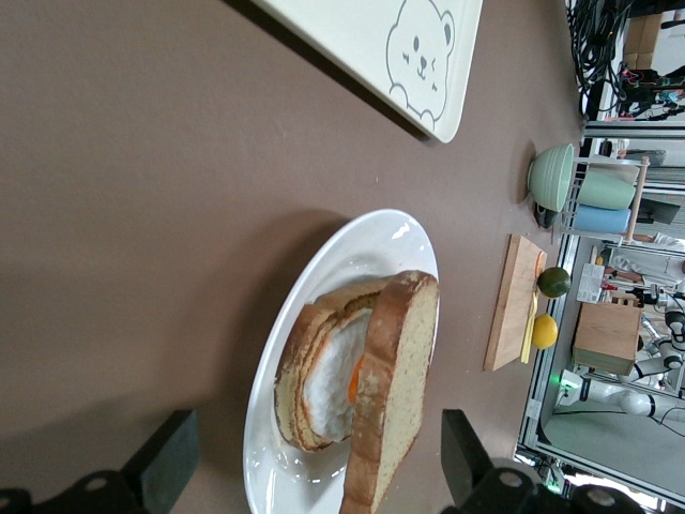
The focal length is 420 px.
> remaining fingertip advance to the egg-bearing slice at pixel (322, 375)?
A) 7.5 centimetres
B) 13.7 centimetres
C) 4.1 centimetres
A)
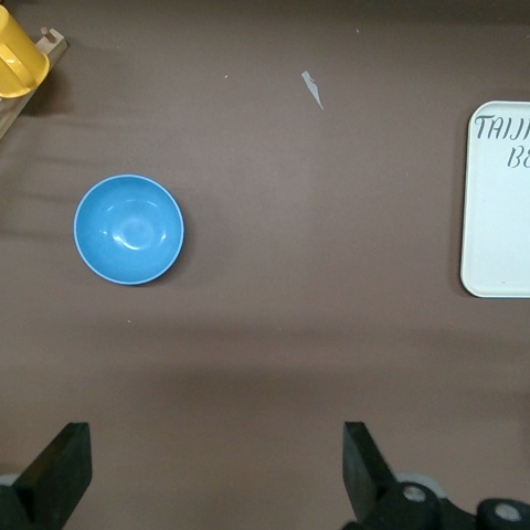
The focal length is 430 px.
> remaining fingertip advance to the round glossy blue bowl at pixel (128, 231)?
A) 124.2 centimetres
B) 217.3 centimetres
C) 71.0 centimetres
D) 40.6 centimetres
D)
